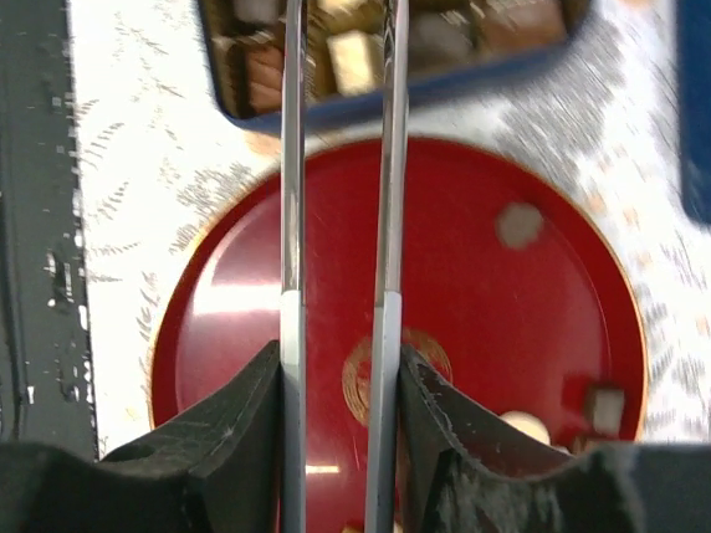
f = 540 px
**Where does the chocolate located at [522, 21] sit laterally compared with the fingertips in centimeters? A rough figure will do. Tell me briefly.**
Probably 9cm right.

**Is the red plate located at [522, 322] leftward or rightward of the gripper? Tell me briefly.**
Should be right.

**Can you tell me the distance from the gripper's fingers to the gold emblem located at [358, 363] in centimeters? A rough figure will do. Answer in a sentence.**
The fingertips are 20cm from the gold emblem located at [358, 363].

